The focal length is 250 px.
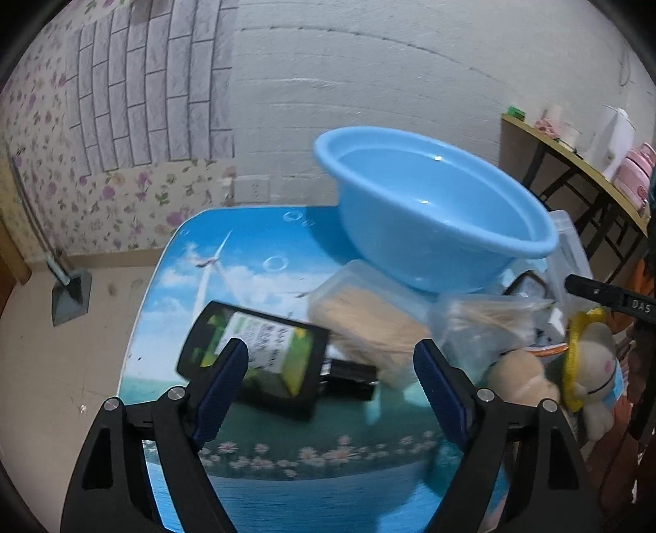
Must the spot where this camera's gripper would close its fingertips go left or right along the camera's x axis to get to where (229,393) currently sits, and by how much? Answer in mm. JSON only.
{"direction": "left", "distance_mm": 39}

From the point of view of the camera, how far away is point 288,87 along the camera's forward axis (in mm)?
539

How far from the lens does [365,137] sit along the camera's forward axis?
0.916ft

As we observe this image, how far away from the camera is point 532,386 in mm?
110

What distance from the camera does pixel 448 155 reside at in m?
0.296

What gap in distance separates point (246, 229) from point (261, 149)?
532mm

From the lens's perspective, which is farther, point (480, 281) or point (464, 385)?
point (480, 281)

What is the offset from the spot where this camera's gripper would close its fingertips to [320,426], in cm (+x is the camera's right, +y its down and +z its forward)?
(-0.5, 5.7, 0.1)

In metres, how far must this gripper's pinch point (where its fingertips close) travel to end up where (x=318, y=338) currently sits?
0.020

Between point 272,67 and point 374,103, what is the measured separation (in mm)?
309

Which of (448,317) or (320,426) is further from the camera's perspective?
(448,317)

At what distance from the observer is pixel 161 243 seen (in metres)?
0.846

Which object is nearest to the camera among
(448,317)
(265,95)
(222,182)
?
(448,317)

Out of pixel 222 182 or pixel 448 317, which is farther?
pixel 222 182

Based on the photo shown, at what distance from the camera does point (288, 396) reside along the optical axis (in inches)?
4.84

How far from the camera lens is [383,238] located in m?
0.186

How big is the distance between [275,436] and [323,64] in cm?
75.5

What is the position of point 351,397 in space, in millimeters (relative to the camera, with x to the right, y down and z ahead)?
(13, 72, 135)

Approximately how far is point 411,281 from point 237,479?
0.641ft

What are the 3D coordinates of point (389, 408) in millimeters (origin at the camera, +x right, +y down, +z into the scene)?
(38, 86, 143)

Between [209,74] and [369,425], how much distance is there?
79.4cm

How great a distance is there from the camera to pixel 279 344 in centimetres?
14.4

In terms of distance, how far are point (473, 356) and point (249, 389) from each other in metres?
0.151

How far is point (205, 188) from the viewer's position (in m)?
0.725

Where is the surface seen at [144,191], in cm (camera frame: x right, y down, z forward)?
(-64.9, -29.1, 67.1)

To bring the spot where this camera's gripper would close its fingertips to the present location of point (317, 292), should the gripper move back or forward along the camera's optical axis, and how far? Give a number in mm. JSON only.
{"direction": "forward", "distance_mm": 69}

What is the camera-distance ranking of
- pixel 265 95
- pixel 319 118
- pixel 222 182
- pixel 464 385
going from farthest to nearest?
1. pixel 222 182
2. pixel 319 118
3. pixel 265 95
4. pixel 464 385
